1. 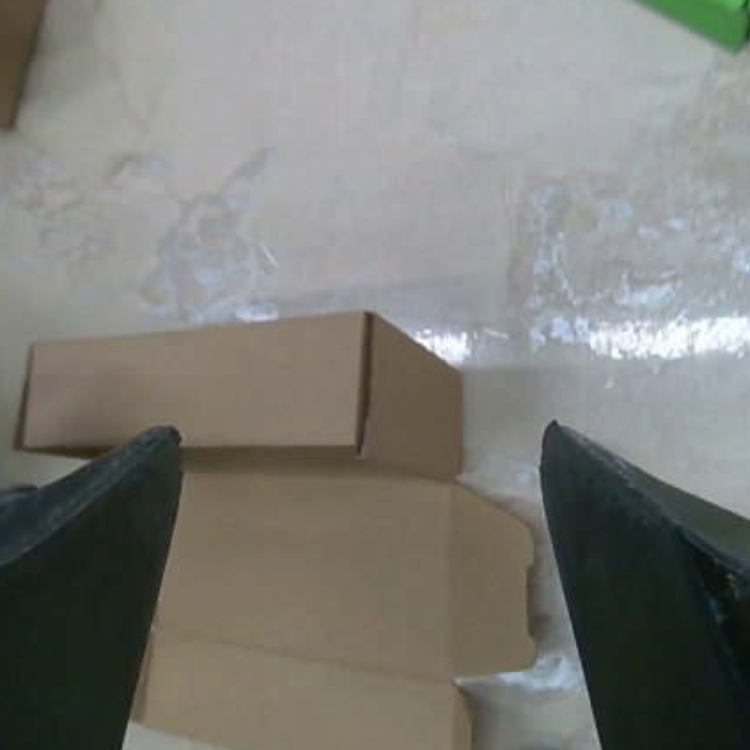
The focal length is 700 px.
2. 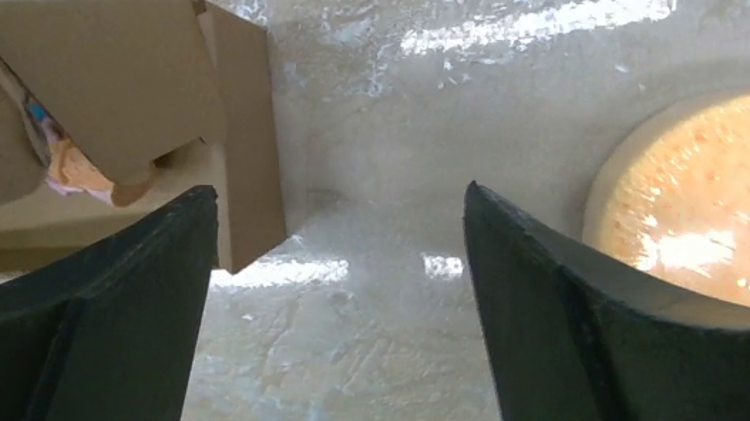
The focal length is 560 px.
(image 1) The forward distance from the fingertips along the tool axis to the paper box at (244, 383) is seventy-seven millimetres.
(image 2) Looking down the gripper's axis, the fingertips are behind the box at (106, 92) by twelve millimetres.
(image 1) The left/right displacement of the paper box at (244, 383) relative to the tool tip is forty-three millimetres left.
